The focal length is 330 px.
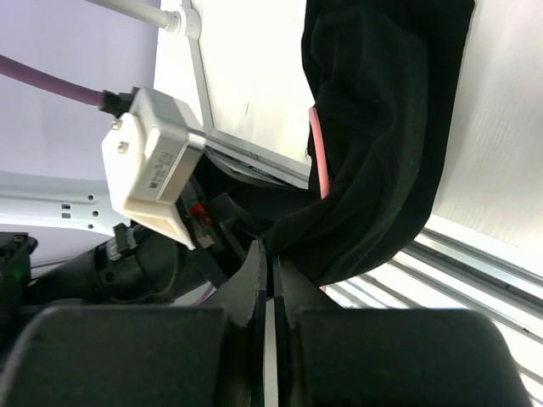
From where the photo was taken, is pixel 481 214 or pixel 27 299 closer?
pixel 27 299

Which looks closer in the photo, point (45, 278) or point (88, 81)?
point (45, 278)

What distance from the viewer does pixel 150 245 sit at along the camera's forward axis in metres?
0.205

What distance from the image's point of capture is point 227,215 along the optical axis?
18.3cm

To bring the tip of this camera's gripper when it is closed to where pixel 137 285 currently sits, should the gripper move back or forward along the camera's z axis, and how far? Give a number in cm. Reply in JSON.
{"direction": "forward", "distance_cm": 5.3}

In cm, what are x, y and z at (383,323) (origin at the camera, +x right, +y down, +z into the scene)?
(1.1, 1.2, 3.3)

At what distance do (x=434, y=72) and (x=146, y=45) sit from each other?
55.4 centimetres

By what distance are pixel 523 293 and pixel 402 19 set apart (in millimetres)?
244

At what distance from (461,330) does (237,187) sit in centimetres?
20.8

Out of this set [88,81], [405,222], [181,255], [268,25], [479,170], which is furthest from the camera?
[88,81]

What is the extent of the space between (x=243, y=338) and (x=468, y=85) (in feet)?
0.964

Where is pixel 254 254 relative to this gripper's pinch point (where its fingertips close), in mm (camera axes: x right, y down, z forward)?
(-6, -1, -20)

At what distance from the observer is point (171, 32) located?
1.652ft

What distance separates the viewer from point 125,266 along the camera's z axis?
202mm

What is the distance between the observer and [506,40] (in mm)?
243

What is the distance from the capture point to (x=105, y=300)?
0.202 metres

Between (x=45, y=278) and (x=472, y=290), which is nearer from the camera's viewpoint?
(x=45, y=278)

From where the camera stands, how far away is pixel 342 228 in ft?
0.778

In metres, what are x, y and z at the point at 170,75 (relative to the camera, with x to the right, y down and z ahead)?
(-0.186, -0.233, 0.586)

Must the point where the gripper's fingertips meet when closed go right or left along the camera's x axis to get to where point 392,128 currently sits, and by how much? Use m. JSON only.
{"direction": "right", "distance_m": 0.094}

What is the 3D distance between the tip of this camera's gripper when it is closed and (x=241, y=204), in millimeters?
97

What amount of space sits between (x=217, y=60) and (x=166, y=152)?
15.66 inches

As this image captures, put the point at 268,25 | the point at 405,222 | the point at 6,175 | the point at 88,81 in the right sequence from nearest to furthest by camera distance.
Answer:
the point at 405,222
the point at 6,175
the point at 268,25
the point at 88,81

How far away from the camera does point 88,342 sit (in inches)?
1.27

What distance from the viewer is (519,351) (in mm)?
256

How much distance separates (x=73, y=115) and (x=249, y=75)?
0.359m

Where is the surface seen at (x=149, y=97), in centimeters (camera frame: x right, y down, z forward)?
(-5.5, -4.9, 14.6)
